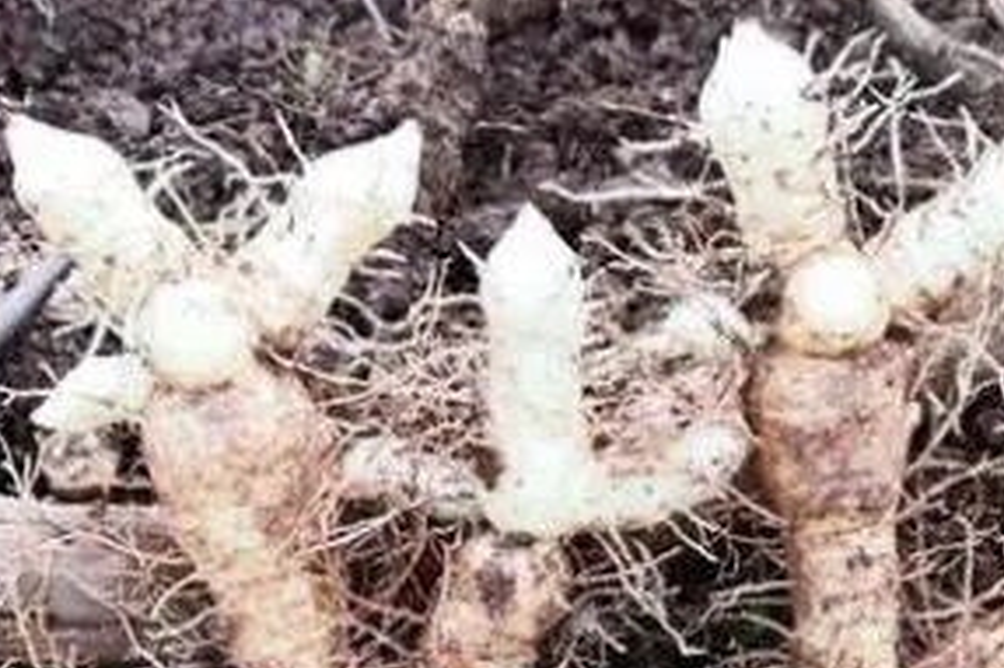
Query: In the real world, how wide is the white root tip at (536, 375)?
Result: Best guess: 0.6 in.
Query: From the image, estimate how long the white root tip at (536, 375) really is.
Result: Roughly 2.1 in at its longest.
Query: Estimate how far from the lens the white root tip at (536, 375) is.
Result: Maybe 23.6 in.
